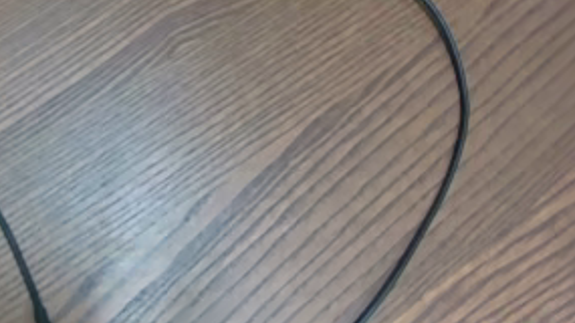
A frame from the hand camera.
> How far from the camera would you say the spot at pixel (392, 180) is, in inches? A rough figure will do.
Approximately 16 inches.
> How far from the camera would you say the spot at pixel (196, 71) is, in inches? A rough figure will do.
Approximately 15 inches.
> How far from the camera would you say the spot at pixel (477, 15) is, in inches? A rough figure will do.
Approximately 18 inches.
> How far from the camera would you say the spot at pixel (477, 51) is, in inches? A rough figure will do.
Approximately 18 inches.
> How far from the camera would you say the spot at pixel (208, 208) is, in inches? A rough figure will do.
Approximately 15 inches.
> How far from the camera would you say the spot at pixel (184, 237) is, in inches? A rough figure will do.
Approximately 14 inches.
